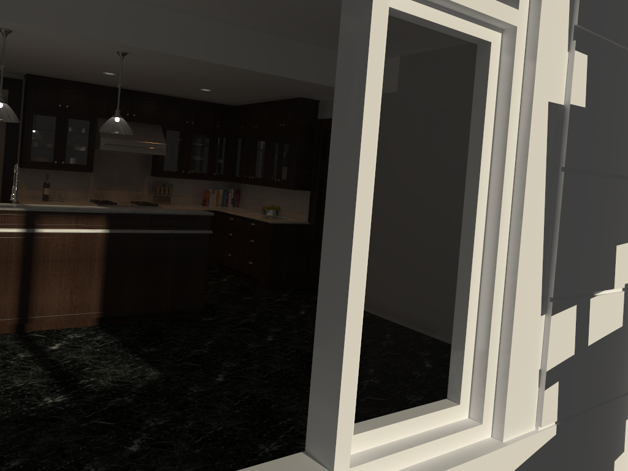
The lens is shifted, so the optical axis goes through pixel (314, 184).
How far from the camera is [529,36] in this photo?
2.10 meters

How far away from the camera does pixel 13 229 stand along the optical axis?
453cm

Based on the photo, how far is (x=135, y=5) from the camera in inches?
193

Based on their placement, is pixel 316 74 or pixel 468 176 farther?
pixel 316 74

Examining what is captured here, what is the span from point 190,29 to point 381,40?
3.96m

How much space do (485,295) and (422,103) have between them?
400 centimetres

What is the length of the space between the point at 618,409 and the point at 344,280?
6.22ft

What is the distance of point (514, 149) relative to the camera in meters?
2.11

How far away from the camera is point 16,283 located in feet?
15.0

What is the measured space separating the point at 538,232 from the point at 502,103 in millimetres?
534

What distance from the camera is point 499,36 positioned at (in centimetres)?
211

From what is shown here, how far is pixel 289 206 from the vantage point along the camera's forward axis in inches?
313

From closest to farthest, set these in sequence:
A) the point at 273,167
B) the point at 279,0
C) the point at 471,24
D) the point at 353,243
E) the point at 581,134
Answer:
the point at 353,243 < the point at 471,24 < the point at 581,134 < the point at 279,0 < the point at 273,167

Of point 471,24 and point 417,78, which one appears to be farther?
point 417,78

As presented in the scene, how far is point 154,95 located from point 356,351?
7.19 meters

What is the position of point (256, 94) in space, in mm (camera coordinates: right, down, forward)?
(-785, -1222, 7335)

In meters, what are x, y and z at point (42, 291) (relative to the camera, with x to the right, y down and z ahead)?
(-2.36, 0.92, 4.69)

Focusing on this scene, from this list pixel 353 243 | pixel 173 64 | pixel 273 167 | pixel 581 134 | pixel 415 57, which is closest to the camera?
pixel 353 243

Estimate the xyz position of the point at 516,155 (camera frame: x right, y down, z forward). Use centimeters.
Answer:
(79, -11, 212)

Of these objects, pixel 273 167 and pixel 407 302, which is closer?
pixel 407 302

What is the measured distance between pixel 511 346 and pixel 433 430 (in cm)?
44

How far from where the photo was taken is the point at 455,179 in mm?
5429

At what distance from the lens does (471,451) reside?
6.57 feet
